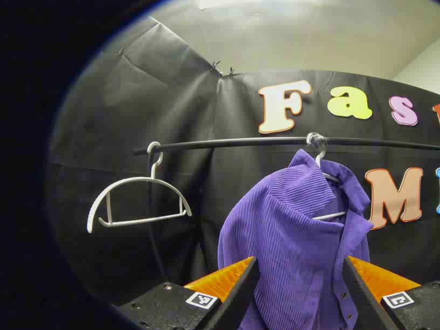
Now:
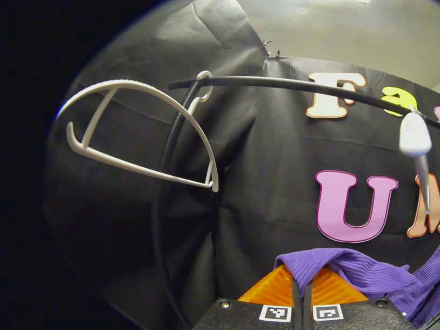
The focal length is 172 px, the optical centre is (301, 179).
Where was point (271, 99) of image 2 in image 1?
[227, 122]
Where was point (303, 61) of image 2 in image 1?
[254, 75]
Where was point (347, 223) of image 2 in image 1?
hidden
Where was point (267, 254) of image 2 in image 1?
hidden
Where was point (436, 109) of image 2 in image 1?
[391, 100]
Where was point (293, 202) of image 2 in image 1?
hidden
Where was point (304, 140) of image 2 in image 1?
[260, 156]
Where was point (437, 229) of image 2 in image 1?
[400, 219]
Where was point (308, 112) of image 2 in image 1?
[260, 129]
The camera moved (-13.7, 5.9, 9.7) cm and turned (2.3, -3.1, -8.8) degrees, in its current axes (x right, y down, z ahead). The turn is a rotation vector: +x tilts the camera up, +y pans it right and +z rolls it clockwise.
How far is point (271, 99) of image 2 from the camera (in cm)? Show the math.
Same point in image 1: (227, 122)
Lens distortion: too large to triangulate
Estimated depth ≈ 64.9 cm
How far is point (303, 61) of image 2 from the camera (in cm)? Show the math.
Same point in image 1: (254, 75)
Lens distortion: too large to triangulate
Estimated depth ≈ 75.9 cm
